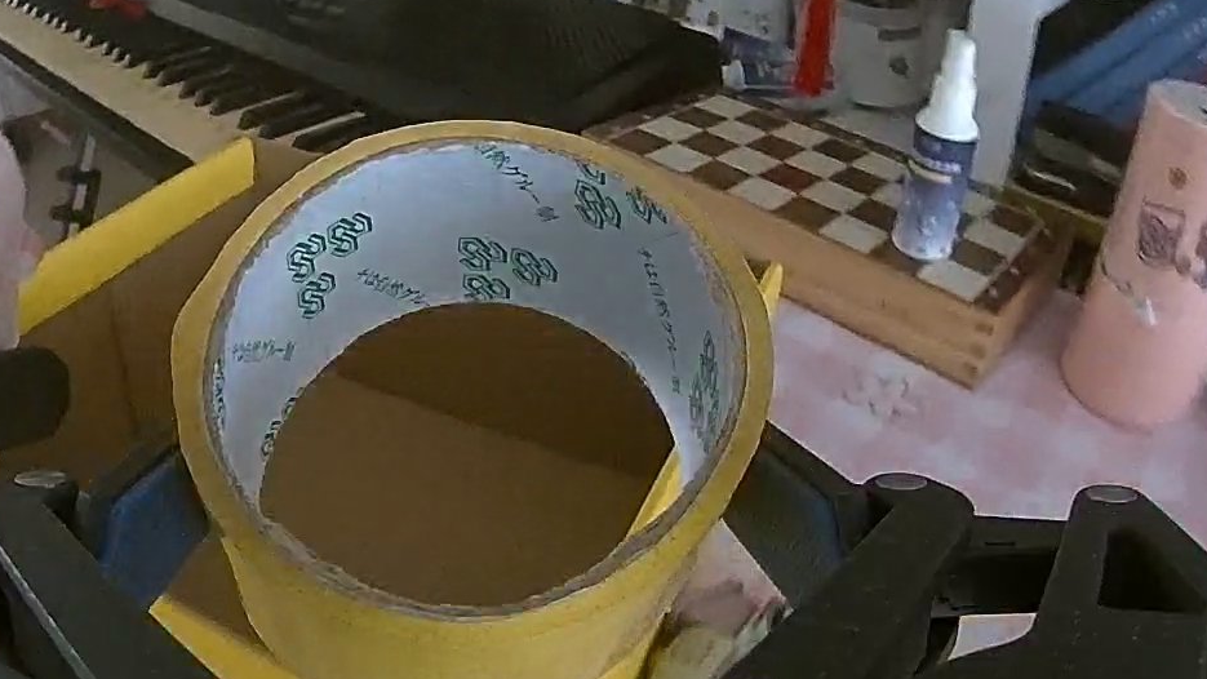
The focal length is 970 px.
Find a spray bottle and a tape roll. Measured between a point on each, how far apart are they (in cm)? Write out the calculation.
Spray bottle: pixel (943, 145), depth ≈ 43.0 cm
Tape roll: pixel (470, 209), depth ≈ 15.2 cm
Offset across the image ≈ 23.4 cm
Depth offset = 43.0 - 15.2 = 27.8 cm
Straight-line distance = √(offset across the image² + depth offset²) = √(23.4² + 27.8²) = 36.3 cm
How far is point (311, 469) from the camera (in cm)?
39.9
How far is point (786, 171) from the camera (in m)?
0.553
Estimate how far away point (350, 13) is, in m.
0.810
